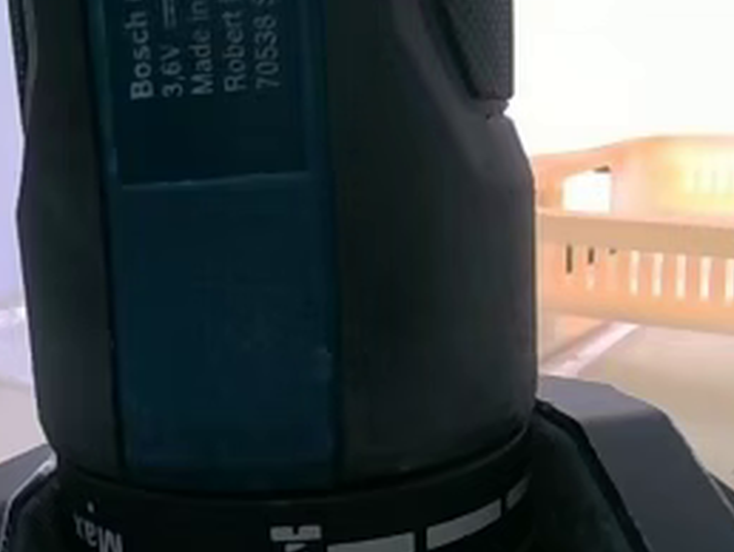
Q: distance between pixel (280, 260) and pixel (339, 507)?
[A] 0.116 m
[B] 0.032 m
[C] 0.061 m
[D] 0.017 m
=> [D]
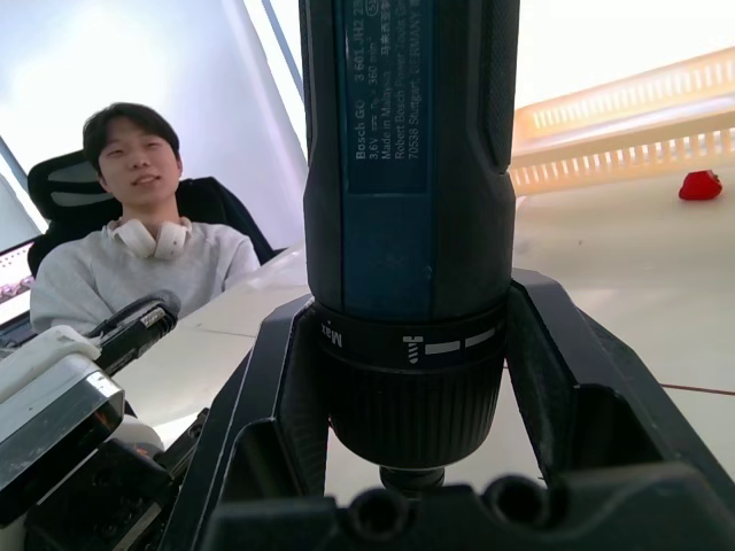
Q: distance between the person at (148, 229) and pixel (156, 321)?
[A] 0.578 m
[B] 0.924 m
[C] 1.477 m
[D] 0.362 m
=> [B]
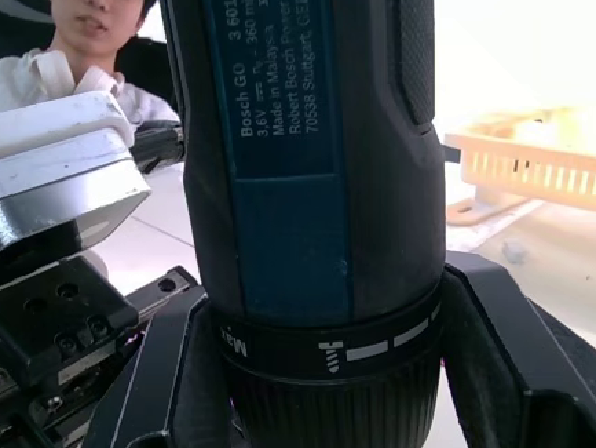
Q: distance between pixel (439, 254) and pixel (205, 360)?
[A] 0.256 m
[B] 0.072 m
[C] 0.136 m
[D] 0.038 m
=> [D]
